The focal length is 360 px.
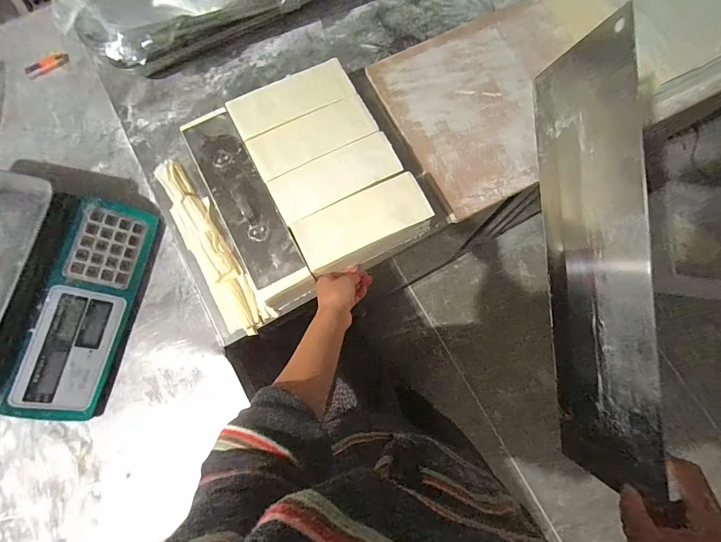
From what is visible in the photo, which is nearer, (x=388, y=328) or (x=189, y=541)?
(x=189, y=541)

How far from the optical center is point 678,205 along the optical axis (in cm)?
133.7

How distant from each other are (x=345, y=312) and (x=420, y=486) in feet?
0.742

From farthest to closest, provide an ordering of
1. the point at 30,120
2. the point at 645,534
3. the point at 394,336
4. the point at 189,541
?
the point at 394,336, the point at 30,120, the point at 645,534, the point at 189,541

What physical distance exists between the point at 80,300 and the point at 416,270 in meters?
1.047

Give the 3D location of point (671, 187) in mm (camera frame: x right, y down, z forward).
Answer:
(1148, -310, 1319)

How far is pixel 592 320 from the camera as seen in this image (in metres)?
0.367

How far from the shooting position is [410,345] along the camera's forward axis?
1.364 metres

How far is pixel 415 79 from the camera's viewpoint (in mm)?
678

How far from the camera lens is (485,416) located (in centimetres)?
128.6

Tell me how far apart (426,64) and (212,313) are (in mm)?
607

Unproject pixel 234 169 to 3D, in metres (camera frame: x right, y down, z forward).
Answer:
(-0.199, -0.160, 0.564)

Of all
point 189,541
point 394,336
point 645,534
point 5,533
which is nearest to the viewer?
point 189,541

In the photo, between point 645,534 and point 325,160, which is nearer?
point 645,534

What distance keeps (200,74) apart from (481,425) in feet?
4.373

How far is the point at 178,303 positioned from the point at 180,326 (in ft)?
0.133

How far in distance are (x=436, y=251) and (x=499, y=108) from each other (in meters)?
0.760

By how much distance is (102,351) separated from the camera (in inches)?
22.64

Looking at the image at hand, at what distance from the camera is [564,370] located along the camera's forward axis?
41.4 cm

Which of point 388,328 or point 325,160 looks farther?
point 388,328

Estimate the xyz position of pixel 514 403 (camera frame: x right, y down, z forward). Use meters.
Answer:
(0.565, 0.485, 1.313)

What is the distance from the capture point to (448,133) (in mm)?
650

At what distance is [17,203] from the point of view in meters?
0.535
